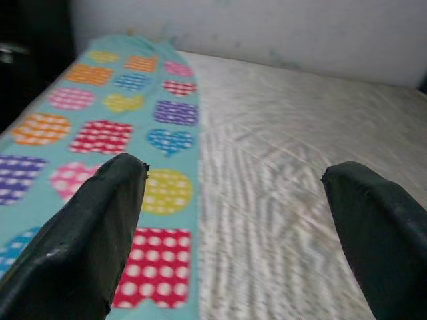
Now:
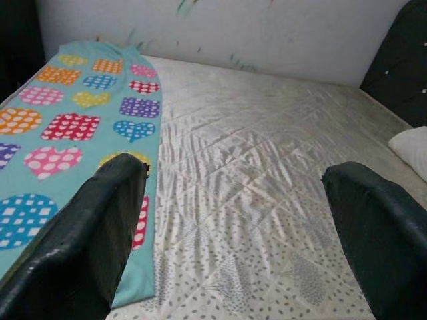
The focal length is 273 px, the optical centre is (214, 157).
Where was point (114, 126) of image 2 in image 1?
[148, 136]
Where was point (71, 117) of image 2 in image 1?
[101, 124]
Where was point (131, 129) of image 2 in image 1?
[167, 140]
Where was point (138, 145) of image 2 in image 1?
[175, 160]
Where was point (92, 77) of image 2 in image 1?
[124, 77]
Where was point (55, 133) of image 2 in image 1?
[84, 145]
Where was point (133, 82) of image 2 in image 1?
[168, 82]
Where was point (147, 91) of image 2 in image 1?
[183, 93]
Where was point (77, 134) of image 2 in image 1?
[108, 146]
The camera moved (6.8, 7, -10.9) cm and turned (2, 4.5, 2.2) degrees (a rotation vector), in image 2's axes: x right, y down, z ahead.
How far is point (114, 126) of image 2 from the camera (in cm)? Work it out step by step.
Same point in image 1: (148, 136)
Lens distortion: small
Corrected for the turn = (148, 136) rotated by (-2, -4.5, -2.2) degrees = (124, 148)
Parallax in y = 148 - 126 = 22 px
Pixels from centre = 148 - 157 = -9 px
Depth = (focal length × move down - pixels from centre × move ahead) / parallax = (273 × 7 - (-9) × (-10.9)) / 22 = (1911 - 98.1) / 22 = 1812.9 / 22 = 82.4 cm
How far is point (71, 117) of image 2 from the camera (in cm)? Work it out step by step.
Same point in image 1: (101, 124)
Lens distortion: small
Corrected for the turn = (101, 124) rotated by (-2, -4.5, -2.2) degrees = (74, 138)
Parallax in y = 138 - 117 = 21 px
Pixels from centre = 138 - 157 = -19 px
Depth = (focal length × move down - pixels from centre × move ahead) / parallax = (273 × 7 - (-19) × (-10.9)) / 21 = (1911 - 207.1) / 21 = 1703.9 / 21 = 81.1 cm
